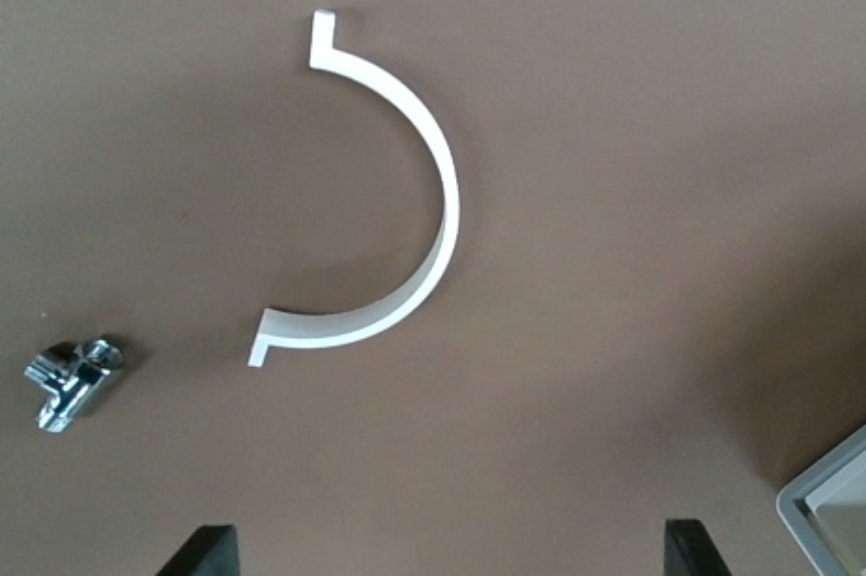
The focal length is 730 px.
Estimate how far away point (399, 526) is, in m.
0.479
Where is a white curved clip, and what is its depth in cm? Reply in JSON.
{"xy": [281, 330], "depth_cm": 40.1}
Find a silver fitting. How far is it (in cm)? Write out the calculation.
Position in the image: (73, 376)
Edges: (42, 353), (90, 398)
Size in pixels = √((90 - 42)² + (398 - 353)²) = 66 px
True size ≈ 3.6 cm
Depth = focal length · true size / size in pixels = 730 · 3.6 / 66 = 39.8 cm
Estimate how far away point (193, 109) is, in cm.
36.3
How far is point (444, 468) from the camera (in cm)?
46.5
